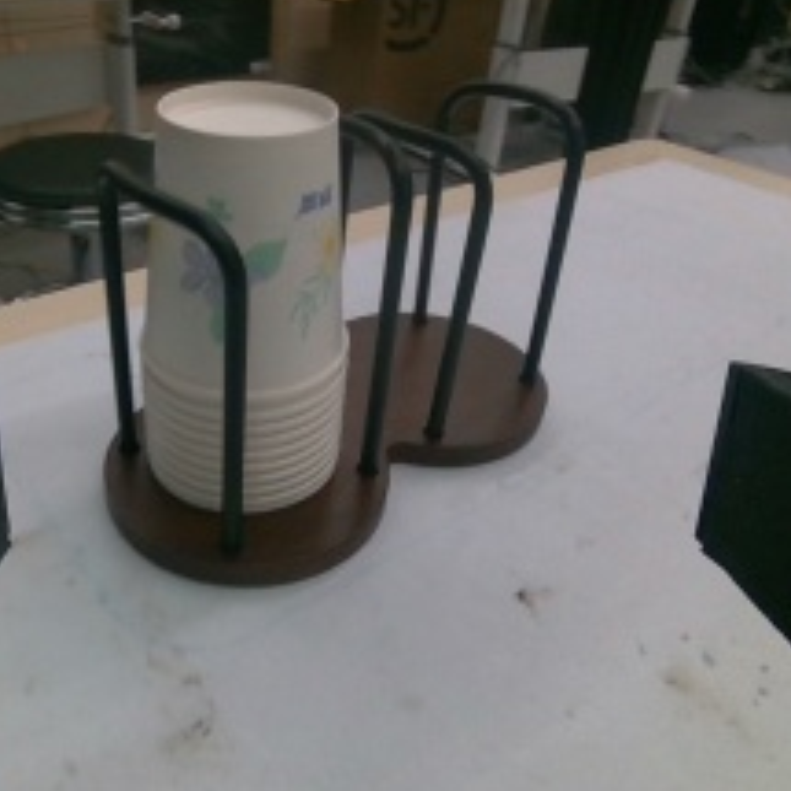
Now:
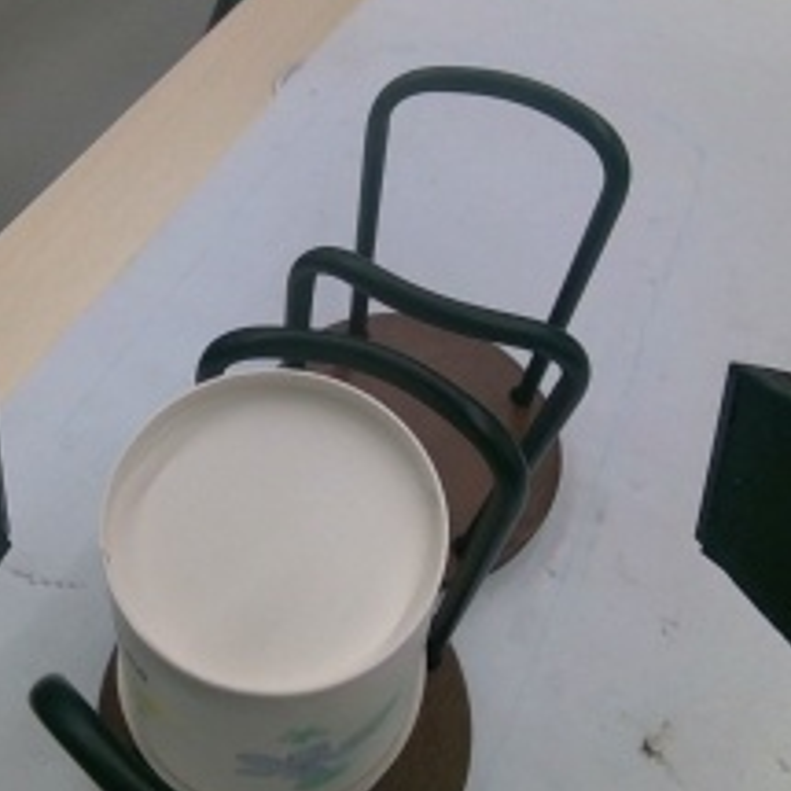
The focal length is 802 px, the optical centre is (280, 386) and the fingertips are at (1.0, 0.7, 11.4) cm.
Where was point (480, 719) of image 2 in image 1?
[390, 533]
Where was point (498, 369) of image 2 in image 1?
[504, 354]
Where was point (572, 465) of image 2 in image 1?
[552, 436]
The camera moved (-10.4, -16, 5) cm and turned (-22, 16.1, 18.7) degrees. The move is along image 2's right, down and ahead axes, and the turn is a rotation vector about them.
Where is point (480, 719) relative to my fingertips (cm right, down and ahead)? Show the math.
Match in image 1: (390, 533)
Lens distortion: small
With the camera's turn undone = (390, 533) rotated by (22, -16.1, -18.7) degrees = (155, 219)
Shift in y = 219 - 719 = -500 px
Pixels from centre = 219 - 386 = -167 px
Depth = (focal length × move down - pixels from centre × move ahead) / shift = (802 × (-16) - (-167) × 5) / (-500) = (-12832 - (-835)) / (-500) = -11997 / (-500) = 24.0 cm
Right of the camera = (x - centre x) × depth / focal length = (480 - 280) × 24.0 / 802 = 6.0 cm
Down from the camera = (y - centre y) × depth / focal length = (719 - 386) × 24.0 / 802 = 10.0 cm
Offset = (right, down, depth) - fingertips = (6.0, 10.0, 24.0) - (1.0, 0.7, 11.4) = (5.0, 9.3, 12.6) cm
Would closing now pinch that exact spot? no
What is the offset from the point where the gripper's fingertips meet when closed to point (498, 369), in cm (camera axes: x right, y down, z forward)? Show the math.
Match in image 1: (504, 354)
Lens distortion: small
With the camera's turn undone = (504, 354) rotated by (22, -16.1, -18.7) degrees = (209, -5)
Shift in y = -5 - 369 = -374 px
Pixels from centre = -5 - 386 = -391 px
Depth = (focal length × move down - pixels from centre × move ahead) / shift = (802 × (-16) - (-391) × 5) / (-374) = (-12832 - (-1955)) / (-374) = -10877 / (-374) = 29.1 cm
Right of the camera = (x - centre x) × depth / focal length = (498 - 280) × 29.1 / 802 = 7.9 cm
Down from the camera = (y - centre y) × depth / focal length = (369 - 386) × 29.1 / 802 = -0.6 cm
Offset = (right, down, depth) - fingertips = (7.9, -0.6, 29.1) - (1.0, 0.7, 11.4) = (6.9, -1.3, 17.7) cm
Would closing now pinch that exact spot? no
